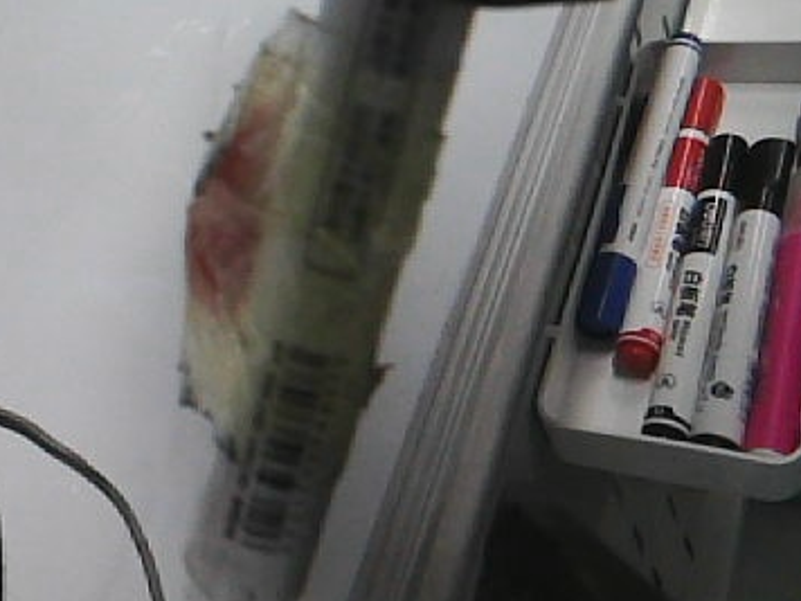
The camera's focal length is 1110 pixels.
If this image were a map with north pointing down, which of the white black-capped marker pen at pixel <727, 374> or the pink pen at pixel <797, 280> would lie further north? The white black-capped marker pen.
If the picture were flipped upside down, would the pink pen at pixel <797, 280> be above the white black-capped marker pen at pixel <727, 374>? No.
